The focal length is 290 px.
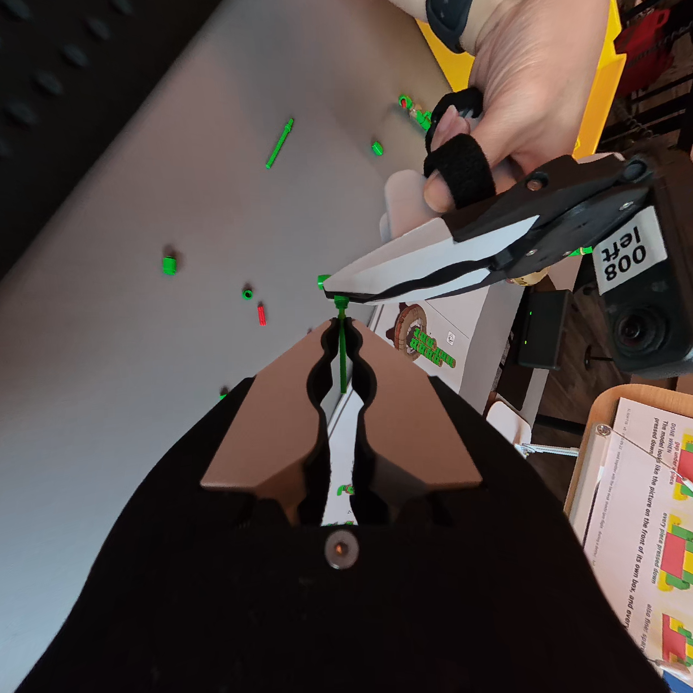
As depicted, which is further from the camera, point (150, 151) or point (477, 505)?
point (150, 151)

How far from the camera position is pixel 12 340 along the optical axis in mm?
161

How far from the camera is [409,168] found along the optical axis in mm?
324

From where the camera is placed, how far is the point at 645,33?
91.58 inches

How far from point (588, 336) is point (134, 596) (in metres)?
3.55

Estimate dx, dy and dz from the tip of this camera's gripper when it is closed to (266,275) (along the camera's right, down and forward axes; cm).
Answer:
(-6.5, -4.5, 8.7)

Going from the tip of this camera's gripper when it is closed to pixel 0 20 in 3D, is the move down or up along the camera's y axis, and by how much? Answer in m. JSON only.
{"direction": "up", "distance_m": 0.141}

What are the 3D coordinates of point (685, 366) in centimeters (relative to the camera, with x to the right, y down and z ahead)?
(14.8, 0.9, 12.7)

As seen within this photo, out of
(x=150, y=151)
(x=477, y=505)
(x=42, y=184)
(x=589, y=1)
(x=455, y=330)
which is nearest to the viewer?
(x=477, y=505)

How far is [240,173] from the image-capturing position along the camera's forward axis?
8.79 inches

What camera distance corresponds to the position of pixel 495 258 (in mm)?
169

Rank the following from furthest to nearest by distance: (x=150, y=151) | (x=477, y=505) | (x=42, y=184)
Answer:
(x=150, y=151) → (x=42, y=184) → (x=477, y=505)

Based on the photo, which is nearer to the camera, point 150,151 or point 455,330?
point 150,151

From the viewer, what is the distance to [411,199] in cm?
14.9

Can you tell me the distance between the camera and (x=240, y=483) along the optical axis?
2.54 inches

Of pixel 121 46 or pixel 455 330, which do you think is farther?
pixel 455 330

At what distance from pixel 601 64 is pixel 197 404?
67.4 centimetres

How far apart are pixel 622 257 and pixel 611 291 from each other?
0.69 inches

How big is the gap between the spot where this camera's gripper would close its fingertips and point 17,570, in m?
0.24

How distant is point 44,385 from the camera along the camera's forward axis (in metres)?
0.17

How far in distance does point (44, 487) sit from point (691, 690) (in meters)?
0.52

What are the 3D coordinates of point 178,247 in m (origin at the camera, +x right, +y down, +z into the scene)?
(-0.117, -0.070, 0.203)

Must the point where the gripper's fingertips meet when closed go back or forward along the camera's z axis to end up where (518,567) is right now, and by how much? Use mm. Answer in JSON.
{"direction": "back", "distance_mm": 105}

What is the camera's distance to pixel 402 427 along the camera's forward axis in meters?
0.08

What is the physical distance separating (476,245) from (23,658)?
0.34 metres

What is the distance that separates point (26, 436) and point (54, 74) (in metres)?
0.20

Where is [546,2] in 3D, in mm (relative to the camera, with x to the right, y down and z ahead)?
(85, -147, 124)
